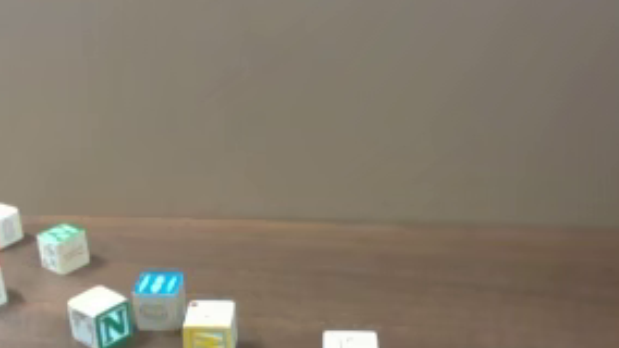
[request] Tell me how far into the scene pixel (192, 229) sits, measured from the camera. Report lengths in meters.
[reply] about 0.629 meters
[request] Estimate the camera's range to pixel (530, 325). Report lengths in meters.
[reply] about 0.479 meters
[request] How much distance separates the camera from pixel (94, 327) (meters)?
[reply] about 0.437 meters
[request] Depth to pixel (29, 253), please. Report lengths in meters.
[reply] about 0.585 meters
